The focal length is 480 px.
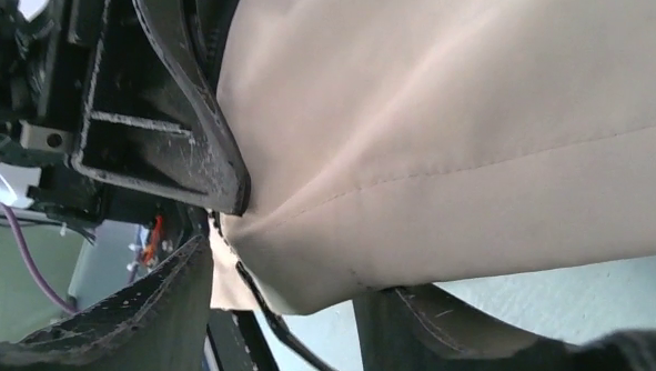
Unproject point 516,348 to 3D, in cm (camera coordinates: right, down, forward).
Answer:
(2.5, 2.2, 6.7)

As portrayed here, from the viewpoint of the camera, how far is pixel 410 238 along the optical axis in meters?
0.109

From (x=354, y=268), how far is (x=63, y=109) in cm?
14.4

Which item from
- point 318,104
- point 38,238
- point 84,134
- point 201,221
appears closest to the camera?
point 318,104

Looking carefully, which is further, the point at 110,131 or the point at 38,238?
the point at 38,238

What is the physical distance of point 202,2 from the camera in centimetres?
18.5

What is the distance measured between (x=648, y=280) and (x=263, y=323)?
0.245 meters

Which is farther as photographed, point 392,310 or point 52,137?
point 52,137

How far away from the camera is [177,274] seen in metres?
0.105

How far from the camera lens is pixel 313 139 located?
14.1 cm

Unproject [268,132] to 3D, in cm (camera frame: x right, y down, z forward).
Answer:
(-1.9, -1.7, 15.0)

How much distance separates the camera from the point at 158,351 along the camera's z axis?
0.271ft

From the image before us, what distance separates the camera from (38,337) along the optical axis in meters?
0.072

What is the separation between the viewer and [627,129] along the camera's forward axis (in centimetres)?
9.5

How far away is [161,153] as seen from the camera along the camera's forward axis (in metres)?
0.170

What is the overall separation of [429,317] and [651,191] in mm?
48

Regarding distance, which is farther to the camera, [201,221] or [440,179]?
[201,221]

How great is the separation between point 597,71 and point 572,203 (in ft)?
0.089

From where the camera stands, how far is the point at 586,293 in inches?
7.21

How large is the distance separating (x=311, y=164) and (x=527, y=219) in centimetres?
6.0

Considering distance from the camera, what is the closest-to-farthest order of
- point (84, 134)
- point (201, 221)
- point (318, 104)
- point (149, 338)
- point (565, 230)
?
point (149, 338), point (565, 230), point (318, 104), point (84, 134), point (201, 221)

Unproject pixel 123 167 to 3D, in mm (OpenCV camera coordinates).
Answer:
(-80, -7, 180)

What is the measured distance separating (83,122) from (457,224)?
0.148 m
